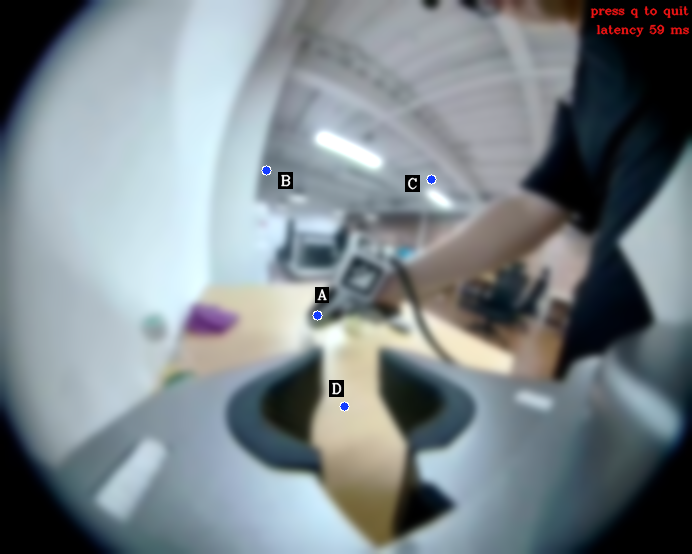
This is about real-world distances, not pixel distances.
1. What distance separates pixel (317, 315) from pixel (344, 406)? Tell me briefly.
The distance is about 0.20 meters.
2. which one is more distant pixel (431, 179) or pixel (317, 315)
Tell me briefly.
I'd go with pixel (431, 179).
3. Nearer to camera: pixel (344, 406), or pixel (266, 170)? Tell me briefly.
Should be pixel (344, 406).
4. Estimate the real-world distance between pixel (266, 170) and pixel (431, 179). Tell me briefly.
4.56 meters or so.
